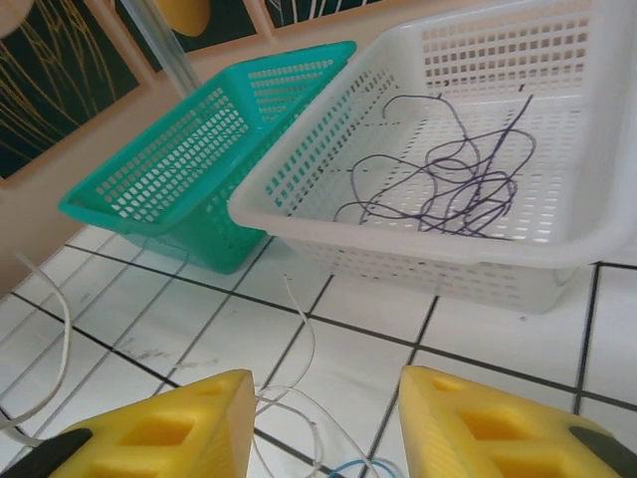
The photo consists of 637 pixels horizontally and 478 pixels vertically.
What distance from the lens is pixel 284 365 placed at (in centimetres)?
31.5

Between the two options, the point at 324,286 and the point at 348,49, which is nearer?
the point at 324,286

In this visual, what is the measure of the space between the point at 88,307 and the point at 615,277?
1.750 feet

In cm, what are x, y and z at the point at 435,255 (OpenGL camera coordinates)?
(6.0, -0.6, -20.1)

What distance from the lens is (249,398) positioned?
0.09m

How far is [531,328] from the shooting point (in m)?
0.26

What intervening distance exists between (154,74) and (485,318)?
0.81 m

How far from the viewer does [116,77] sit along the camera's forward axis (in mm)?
754

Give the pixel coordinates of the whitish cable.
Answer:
[315,351]

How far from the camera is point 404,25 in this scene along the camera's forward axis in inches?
18.11

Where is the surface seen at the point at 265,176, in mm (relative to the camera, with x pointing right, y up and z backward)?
(-45, 56, -334)

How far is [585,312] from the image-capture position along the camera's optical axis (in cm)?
25.6

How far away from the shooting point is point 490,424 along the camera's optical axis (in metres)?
0.07

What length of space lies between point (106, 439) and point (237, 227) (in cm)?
34.4

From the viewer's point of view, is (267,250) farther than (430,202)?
Yes

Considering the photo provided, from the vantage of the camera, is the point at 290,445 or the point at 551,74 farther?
the point at 551,74

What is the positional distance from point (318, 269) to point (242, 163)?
123 millimetres

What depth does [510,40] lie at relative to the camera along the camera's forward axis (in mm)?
415
